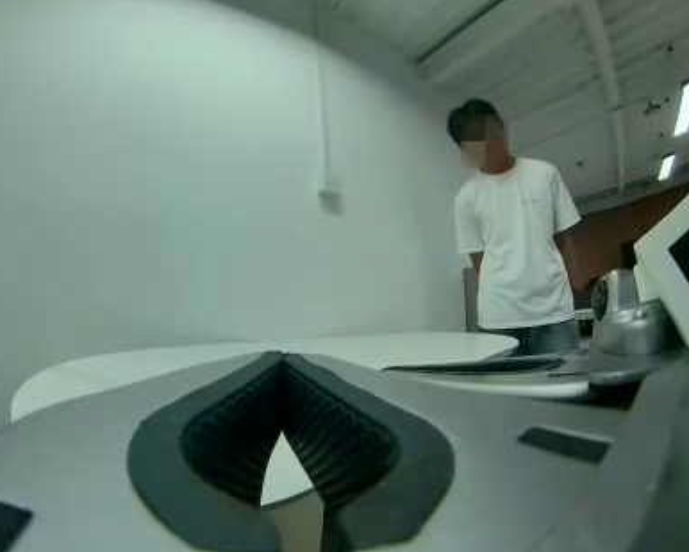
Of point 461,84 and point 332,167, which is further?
point 461,84

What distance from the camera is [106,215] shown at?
54.3cm

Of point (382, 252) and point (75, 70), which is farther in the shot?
point (382, 252)

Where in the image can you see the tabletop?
[152,374]

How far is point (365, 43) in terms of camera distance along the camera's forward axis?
1290 mm

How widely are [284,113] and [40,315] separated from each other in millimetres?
1080

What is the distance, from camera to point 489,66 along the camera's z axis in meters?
1.886

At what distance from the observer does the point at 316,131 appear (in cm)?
101.8

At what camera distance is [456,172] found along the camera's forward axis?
5.778ft

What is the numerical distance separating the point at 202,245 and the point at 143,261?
181 millimetres

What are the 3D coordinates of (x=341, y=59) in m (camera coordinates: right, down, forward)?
(0.041, -1.120, 1.150)

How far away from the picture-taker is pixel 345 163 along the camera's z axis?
110.9cm

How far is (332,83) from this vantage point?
109.3 cm

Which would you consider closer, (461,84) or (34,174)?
(34,174)

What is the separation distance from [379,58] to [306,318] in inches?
61.95

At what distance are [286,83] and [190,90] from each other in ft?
1.403

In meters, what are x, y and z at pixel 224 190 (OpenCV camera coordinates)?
(-0.381, -0.270, 0.769)

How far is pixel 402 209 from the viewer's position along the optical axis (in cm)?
133.6
